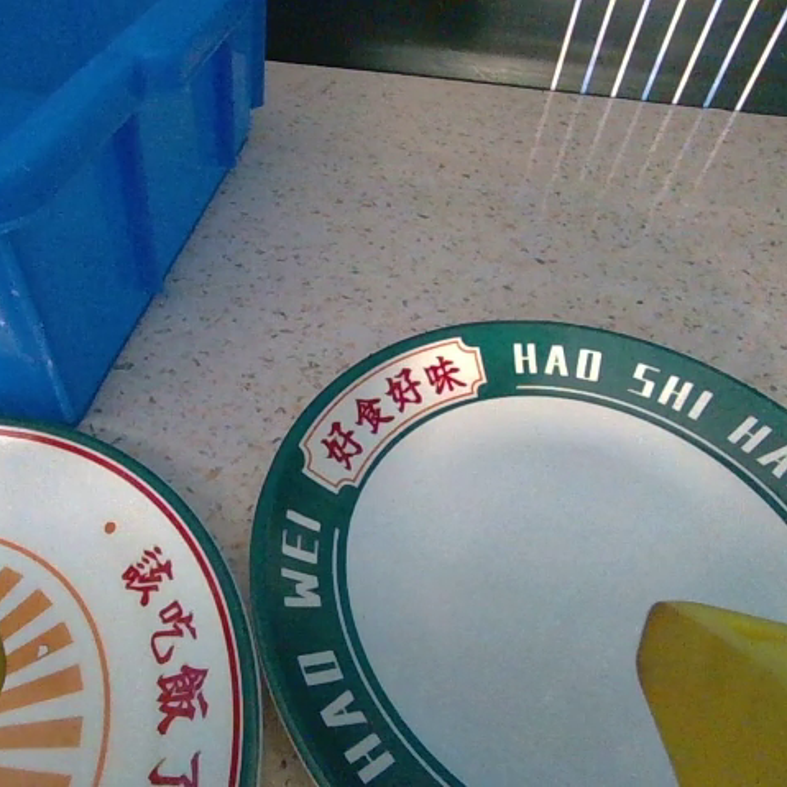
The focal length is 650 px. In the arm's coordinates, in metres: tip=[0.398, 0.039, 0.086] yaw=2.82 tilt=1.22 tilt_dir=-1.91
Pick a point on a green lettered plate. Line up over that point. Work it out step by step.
Green lettered plate: pixel (572, 556)
Where the gripper would land: (306, 750)
Error right in the picture ≈ 0.078 m
Error up in the picture ≈ 0.057 m
Picture right, in the arm's axes = (cos(yaw), sin(yaw)) = (cos(2.82), sin(2.82)) = (-0.949, 0.316)
Picture up, in the arm's axes = (-sin(yaw), cos(yaw)) = (-0.316, -0.949)
Move = error right × picture right + error up × picture up = 0.078 × (-0.949, 0.316) + 0.057 × (-0.316, -0.949) = (-0.092, -0.029) m
Goal = tip + move = (0.398, 0.039) + (-0.092, -0.029) = (0.306, 0.010) m
Distance to move = √((-0.092)² + (-0.029)²) = 0.096 m
Lined up before moving (within 0.02 m)? 0.096 ≥ 0.02, so no
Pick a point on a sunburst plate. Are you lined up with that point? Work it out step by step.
Sunburst plate: pixel (147, 656)
Where the gripper would land: (306, 750)
Error right in the picture ≈ -0.039 m
Error up in the picture ≈ 0.024 m
Picture right, in the arm's axes = (cos(yaw), sin(yaw)) = (cos(2.82), sin(2.82)) = (-0.949, 0.316)
Picture up, in the arm's axes = (-sin(yaw), cos(yaw)) = (-0.316, -0.949)
Move = error right × picture right + error up × picture up = -0.039 × (-0.949, 0.316) + 0.024 × (-0.316, -0.949) = (0.029, -0.035) m
Goal = tip + move = (0.398, 0.039) + (0.029, -0.035) = (0.427, 0.004) m
Distance to move = √(0.029² + (-0.035)²) = 0.045 m
Lined up (within 0.02 m)? 0.045 ≥ 0.02, so no
